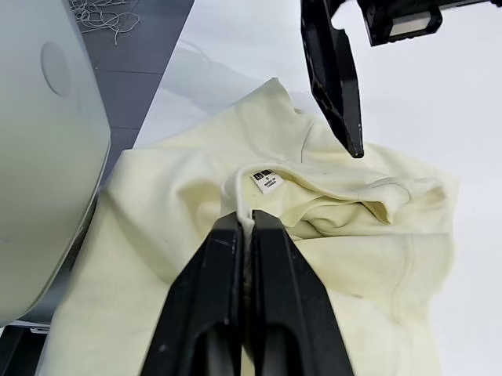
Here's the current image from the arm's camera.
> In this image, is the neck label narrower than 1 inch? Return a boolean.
true
